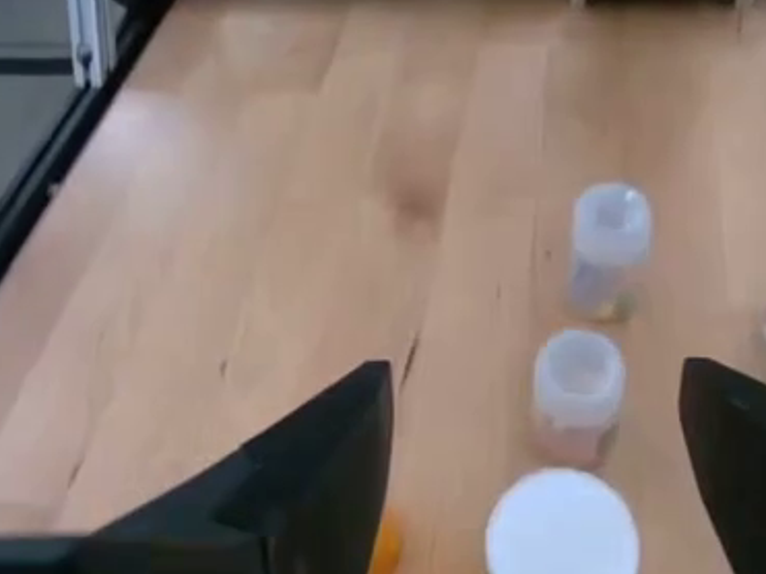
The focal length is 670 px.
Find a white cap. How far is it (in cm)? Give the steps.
Location: (560, 531)
Opposite edges: (486, 550), (639, 550)
Size in the image = 639 - 486 = 153 px
Real size: about 4.3 cm
Depth = focal length * real size / size in the image = 670 * 4.3 / 153 = 18.8 cm
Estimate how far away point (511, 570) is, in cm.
18.5
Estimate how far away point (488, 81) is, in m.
0.41
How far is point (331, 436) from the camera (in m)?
0.08
